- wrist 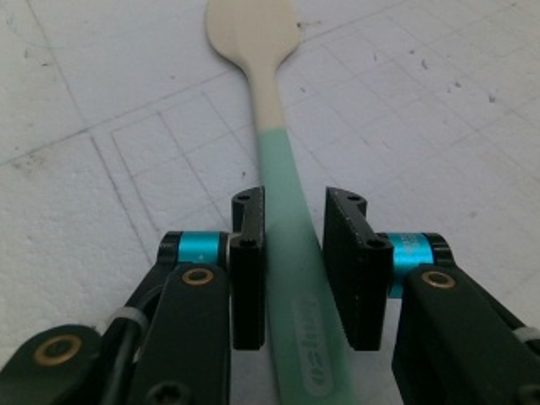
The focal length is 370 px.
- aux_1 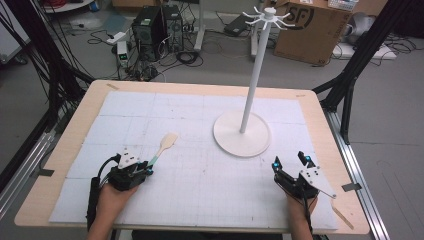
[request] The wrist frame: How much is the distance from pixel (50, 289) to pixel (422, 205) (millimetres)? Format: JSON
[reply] {"value_mm": 119}
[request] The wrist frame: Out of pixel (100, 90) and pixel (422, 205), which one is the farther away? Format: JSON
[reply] {"value": "pixel (100, 90)"}
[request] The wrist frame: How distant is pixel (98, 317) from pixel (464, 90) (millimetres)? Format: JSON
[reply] {"value_mm": 158}
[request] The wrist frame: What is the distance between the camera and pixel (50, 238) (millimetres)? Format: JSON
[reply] {"value_mm": 114}
